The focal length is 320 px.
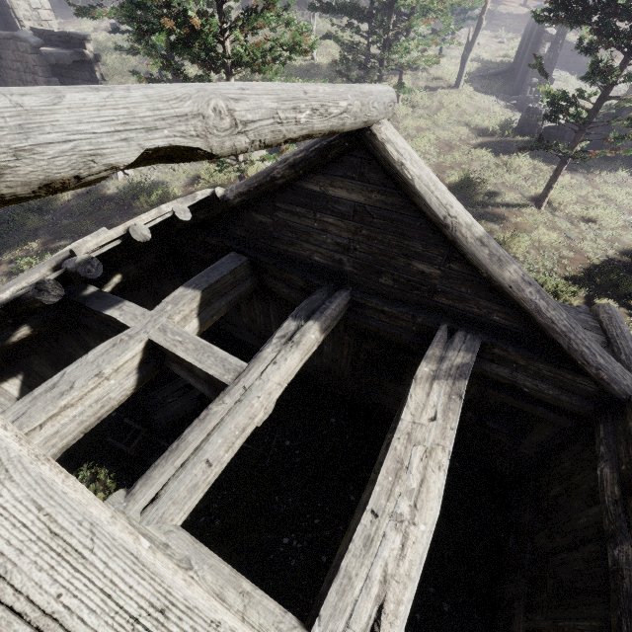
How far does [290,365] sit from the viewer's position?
4.32 metres

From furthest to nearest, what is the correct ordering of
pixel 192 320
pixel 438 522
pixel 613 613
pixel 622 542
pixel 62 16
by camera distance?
1. pixel 62 16
2. pixel 438 522
3. pixel 192 320
4. pixel 622 542
5. pixel 613 613

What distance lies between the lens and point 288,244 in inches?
227

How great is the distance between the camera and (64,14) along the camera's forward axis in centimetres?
4491

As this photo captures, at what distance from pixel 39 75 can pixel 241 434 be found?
71.5 ft

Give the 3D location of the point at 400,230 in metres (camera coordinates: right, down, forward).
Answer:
(1.23, -1.25, 4.62)

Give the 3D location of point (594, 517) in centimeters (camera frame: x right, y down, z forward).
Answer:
(352, 255, 399)

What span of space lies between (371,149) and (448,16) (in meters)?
15.3

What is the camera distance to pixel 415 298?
510 cm

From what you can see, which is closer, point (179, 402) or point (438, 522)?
point (438, 522)

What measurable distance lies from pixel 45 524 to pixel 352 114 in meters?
3.85

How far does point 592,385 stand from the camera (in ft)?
14.3

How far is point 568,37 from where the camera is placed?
35.8 metres

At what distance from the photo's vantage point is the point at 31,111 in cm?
137

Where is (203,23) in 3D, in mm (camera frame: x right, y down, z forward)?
(-2789, -7286, 7863)

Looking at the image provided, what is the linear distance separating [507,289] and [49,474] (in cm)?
468

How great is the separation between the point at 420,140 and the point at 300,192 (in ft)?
54.8

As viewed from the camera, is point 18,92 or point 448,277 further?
point 448,277

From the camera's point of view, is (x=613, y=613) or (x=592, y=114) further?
(x=592, y=114)

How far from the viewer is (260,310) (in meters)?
7.59

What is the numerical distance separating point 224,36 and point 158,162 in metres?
10.9

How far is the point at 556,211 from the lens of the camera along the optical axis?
14.9 m

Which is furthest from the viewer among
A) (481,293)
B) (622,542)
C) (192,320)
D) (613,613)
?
(192,320)
